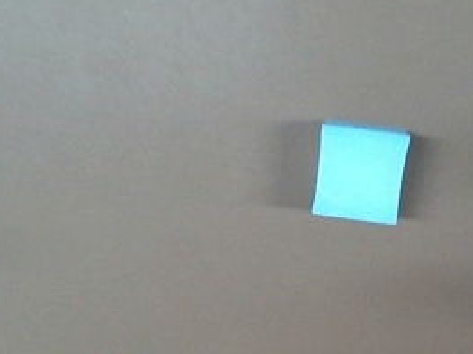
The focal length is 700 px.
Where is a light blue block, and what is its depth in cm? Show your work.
Location: (362, 159)
Opposite edges: (353, 220), (367, 126)
Span in the image = √((367 - 353)² + (220 - 126)²) = 95 px
Real span ≈ 6.4 cm
Distance from the camera = focal length · real span / span in the image = 700 · 6.4 / 95 = 47.2 cm
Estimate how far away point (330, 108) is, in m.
0.517
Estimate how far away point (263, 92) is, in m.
0.515
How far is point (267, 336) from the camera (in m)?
0.565
